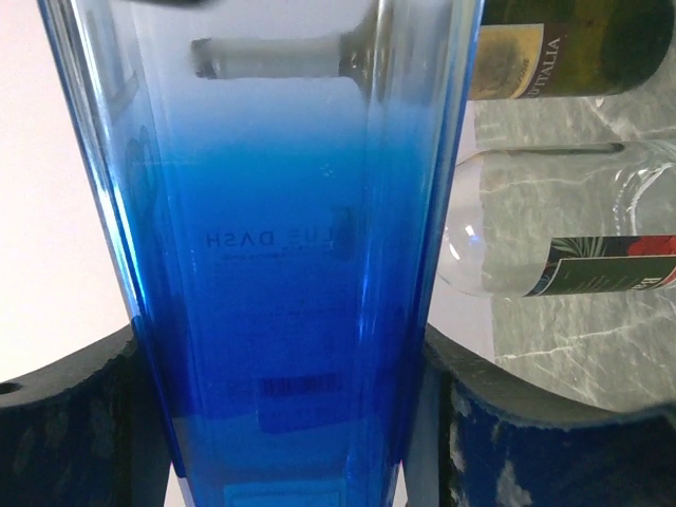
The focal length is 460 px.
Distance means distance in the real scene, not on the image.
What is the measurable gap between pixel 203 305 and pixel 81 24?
5.4 cm

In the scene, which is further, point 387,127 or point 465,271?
point 465,271

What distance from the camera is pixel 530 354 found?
0.51m

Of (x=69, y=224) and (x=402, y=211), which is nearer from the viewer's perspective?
(x=402, y=211)

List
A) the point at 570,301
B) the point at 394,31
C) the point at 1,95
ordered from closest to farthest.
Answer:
the point at 394,31, the point at 570,301, the point at 1,95

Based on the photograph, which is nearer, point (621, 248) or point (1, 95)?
point (621, 248)

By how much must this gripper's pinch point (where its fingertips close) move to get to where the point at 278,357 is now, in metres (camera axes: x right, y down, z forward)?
(0.002, 0.003, -0.053)

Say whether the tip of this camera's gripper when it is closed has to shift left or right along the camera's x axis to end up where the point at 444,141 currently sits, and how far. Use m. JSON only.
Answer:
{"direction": "right", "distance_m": 0.034}

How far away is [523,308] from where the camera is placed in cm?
52.0

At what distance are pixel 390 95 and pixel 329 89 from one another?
0.01 metres

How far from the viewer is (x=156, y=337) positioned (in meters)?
0.10

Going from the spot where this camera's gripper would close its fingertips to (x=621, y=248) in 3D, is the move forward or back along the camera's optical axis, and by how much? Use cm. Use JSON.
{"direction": "forward", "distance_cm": 10.1}

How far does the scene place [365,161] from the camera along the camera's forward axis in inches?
3.36

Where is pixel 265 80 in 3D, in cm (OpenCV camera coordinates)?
(-1.2, -2.9, 7.6)

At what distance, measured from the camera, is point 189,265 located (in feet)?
0.29

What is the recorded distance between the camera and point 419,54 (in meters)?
0.08

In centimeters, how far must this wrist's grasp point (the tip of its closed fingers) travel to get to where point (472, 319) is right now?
50.2

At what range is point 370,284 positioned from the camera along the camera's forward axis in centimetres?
9.8

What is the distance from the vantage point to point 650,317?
13.02 inches

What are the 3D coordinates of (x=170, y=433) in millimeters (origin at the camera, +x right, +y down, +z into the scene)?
(-12, 13, 31)

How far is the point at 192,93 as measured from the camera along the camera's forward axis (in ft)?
0.25

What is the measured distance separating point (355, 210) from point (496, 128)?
531 mm

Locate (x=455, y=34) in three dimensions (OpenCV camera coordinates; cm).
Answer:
(2.0, -3.7, 7.8)

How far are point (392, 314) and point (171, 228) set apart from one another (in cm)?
5.0

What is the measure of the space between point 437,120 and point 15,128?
0.58 meters

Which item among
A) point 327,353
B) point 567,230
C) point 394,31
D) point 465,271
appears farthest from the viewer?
point 465,271
